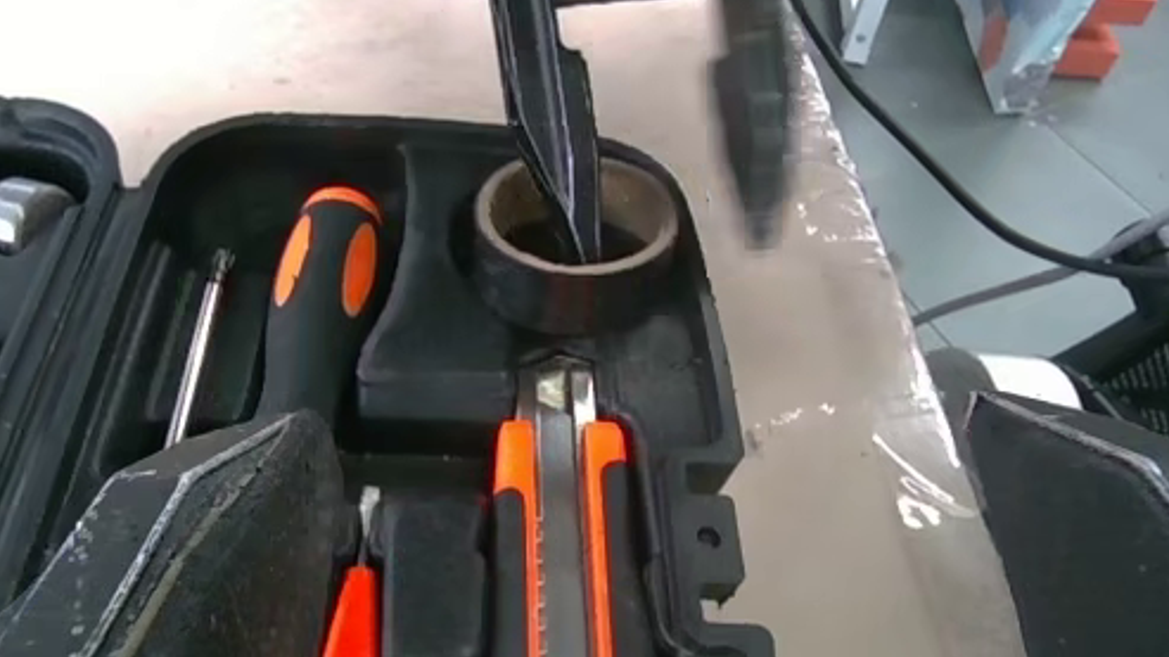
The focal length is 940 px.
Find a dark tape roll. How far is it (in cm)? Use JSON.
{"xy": [589, 273], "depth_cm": 20.7}
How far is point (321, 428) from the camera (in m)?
0.096
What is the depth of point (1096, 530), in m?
0.078
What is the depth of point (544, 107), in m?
0.212
